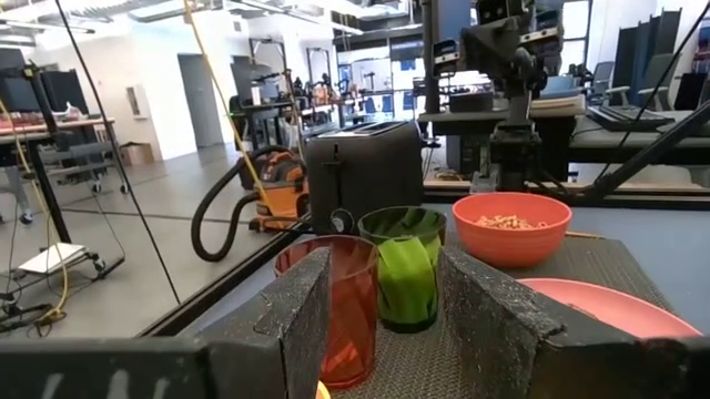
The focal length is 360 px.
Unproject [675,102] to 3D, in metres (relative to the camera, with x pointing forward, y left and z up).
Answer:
(4.260, -3.799, 1.210)

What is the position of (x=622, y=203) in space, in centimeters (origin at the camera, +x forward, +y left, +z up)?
(63.7, -47.5, 0.0)

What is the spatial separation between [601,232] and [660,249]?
7.9 cm

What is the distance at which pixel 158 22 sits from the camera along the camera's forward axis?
17.592 feet

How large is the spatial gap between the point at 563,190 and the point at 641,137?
37.0 cm

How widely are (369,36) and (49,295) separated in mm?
4570

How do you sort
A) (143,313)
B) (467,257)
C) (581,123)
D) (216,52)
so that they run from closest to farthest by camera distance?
1. (467,257)
2. (581,123)
3. (143,313)
4. (216,52)

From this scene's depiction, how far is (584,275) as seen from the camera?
439mm

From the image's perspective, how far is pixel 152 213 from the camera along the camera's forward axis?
3712 millimetres

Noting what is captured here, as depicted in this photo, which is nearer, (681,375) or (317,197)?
(681,375)

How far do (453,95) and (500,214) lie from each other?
662 mm

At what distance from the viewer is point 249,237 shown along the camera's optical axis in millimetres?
2888

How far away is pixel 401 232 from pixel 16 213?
4661 millimetres

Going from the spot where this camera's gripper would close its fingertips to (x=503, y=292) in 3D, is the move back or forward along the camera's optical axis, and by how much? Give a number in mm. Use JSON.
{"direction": "back", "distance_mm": 36}

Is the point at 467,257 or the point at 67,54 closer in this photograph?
the point at 467,257

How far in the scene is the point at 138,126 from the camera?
18.403ft

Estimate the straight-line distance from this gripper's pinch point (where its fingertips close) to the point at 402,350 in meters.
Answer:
0.270

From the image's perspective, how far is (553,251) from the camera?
0.453m

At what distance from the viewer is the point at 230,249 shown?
2.694m

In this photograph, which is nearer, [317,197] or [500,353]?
[500,353]

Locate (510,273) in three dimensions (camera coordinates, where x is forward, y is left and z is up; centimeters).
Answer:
(46.1, -19.7, -9.0)

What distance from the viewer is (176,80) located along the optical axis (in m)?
5.612

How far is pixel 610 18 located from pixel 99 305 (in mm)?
5895

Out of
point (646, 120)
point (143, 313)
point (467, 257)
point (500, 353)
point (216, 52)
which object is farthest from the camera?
point (216, 52)

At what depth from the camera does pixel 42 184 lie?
7.497ft

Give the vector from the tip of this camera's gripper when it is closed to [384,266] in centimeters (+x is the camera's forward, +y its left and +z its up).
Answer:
(23.3, -1.5, -4.1)

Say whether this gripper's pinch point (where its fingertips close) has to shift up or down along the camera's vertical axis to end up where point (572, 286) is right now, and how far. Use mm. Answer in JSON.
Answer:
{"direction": "down", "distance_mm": 68}
